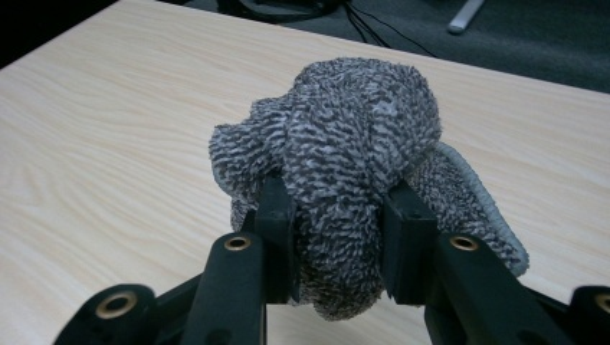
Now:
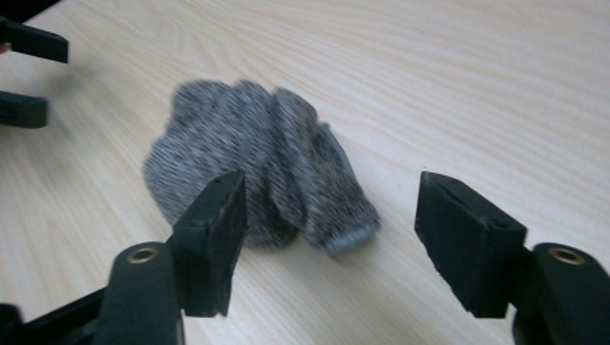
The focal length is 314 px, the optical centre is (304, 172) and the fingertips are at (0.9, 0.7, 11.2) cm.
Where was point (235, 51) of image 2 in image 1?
[62, 181]
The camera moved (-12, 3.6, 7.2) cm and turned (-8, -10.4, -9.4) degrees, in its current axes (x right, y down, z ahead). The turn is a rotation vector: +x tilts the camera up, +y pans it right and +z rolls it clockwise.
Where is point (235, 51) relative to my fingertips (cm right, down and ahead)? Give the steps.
Match in image 1: (62, 181)
Lens distortion: small
With the camera's turn undone = (62, 181) rotated by (8, 10.4, 9.4) degrees = (145, 107)
Parallax in x = 145 - 235 = -90 px
Pixels from centre = 145 - 304 = -159 px
Depth = (focal length * move right - pixels from centre * move ahead) / parallax = (314 * (-12) - (-159) * 7.2) / (-90) = (-3768 - (-1144.8)) / (-90) = -2623.2 / (-90) = 29.1 cm
Right of the camera ≈ -6.5 cm
Down from the camera ≈ -11.4 cm
From the fingertips = (right, down, depth) - fingertips = (-6.5, -11.4, 29.1) - (0.9, 0.7, 11.2) = (-7.4, -12.1, 17.9) cm
Would closing now pinch that exact spot? no
